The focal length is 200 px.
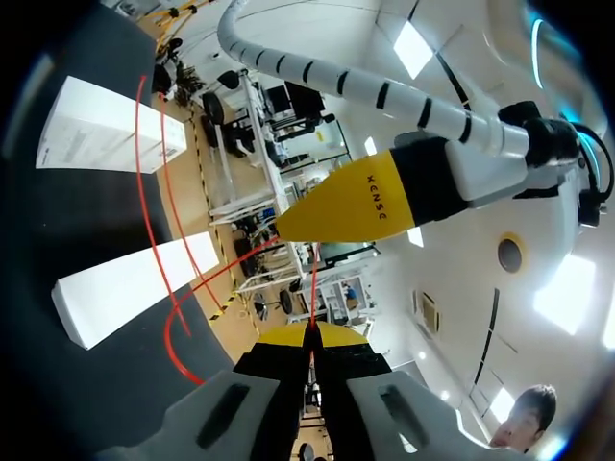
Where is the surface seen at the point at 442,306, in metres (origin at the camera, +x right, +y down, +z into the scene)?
(2.175, 1.205, 2.742)

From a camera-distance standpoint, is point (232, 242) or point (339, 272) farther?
point (339, 272)

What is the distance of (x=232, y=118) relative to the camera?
2.826m

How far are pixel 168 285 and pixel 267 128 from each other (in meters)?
1.900

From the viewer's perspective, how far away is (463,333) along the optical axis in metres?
2.097

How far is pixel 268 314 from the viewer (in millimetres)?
2533

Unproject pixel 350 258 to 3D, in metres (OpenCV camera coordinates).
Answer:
(1.101, 0.700, 5.873)

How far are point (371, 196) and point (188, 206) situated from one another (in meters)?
1.850

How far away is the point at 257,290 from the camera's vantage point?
245.2 cm

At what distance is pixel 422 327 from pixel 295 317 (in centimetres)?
281.7

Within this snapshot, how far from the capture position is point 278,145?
5.942 ft

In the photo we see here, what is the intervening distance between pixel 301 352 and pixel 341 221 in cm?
5.1

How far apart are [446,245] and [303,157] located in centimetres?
389.4

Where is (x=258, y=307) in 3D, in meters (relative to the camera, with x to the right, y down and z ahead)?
(-0.658, 0.891, 2.313)

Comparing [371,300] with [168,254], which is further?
[371,300]

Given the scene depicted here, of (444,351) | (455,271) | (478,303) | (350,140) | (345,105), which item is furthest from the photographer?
(350,140)

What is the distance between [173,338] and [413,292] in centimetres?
452.5

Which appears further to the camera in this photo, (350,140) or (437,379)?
(350,140)

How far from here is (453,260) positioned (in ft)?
7.578

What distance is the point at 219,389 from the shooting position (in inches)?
1.59

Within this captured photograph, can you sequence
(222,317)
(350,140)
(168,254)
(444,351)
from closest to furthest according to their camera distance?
(168,254)
(222,317)
(444,351)
(350,140)

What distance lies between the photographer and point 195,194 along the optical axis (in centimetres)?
166.3

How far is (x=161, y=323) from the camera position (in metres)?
0.250
